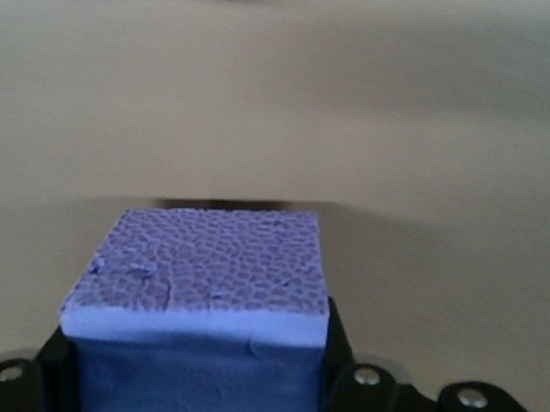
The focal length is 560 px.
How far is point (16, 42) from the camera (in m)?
0.185
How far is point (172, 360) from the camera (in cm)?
12.2
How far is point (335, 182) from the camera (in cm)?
18.8
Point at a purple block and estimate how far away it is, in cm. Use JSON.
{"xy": [194, 317], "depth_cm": 12.0}
